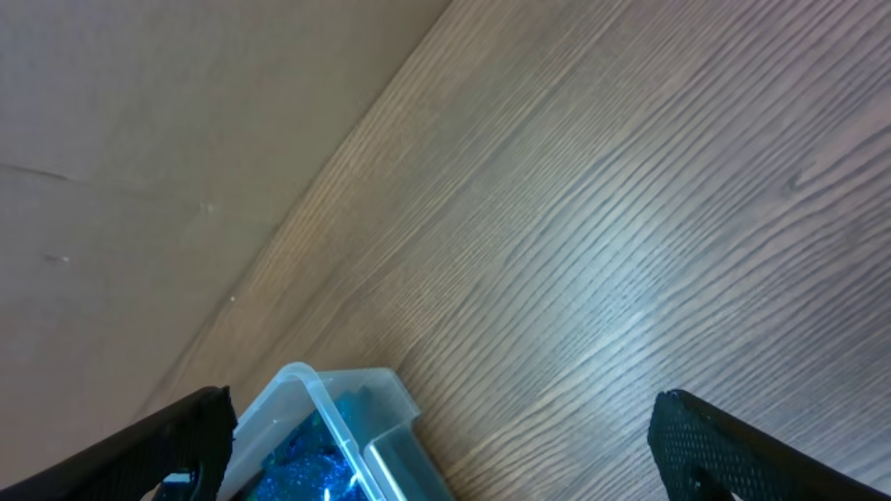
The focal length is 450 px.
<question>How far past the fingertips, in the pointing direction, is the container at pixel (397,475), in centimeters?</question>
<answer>20.1</answer>
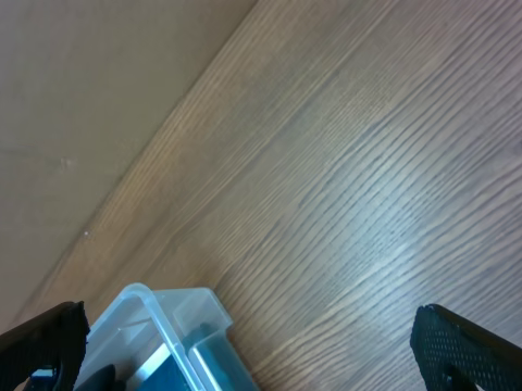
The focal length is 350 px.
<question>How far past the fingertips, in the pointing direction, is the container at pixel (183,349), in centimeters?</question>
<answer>18.8</answer>
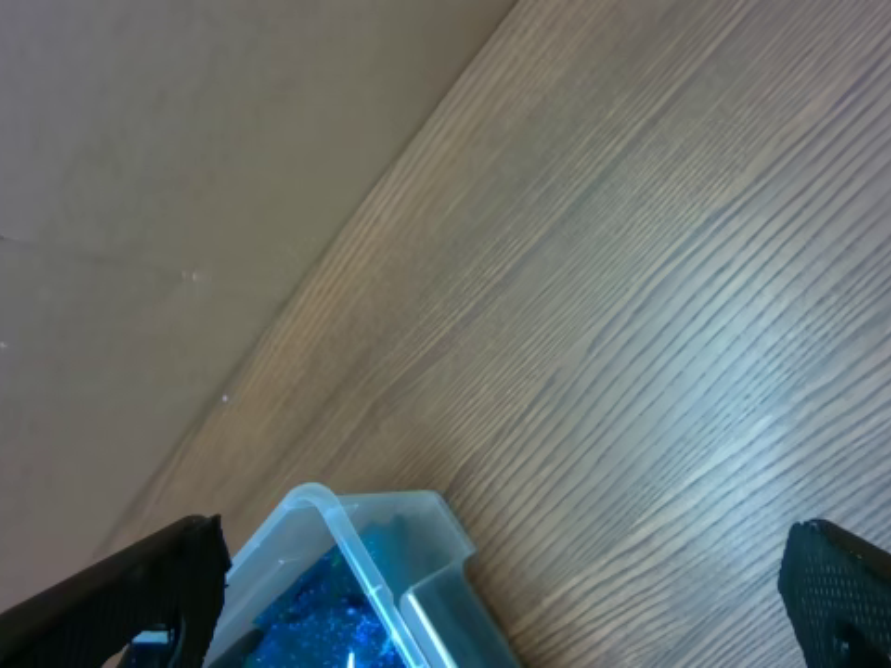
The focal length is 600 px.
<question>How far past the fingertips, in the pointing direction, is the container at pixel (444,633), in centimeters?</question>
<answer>20.1</answer>
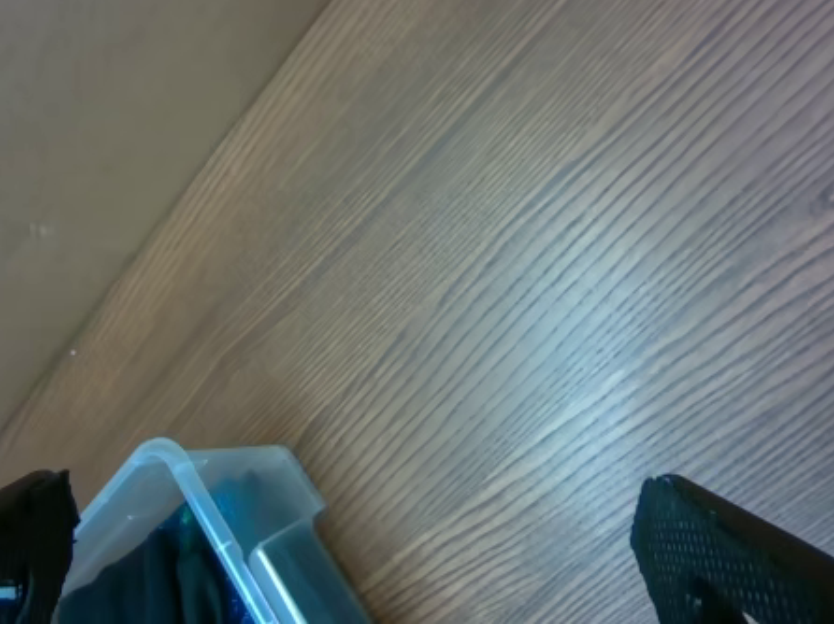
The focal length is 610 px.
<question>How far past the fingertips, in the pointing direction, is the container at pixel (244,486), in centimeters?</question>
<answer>26.5</answer>
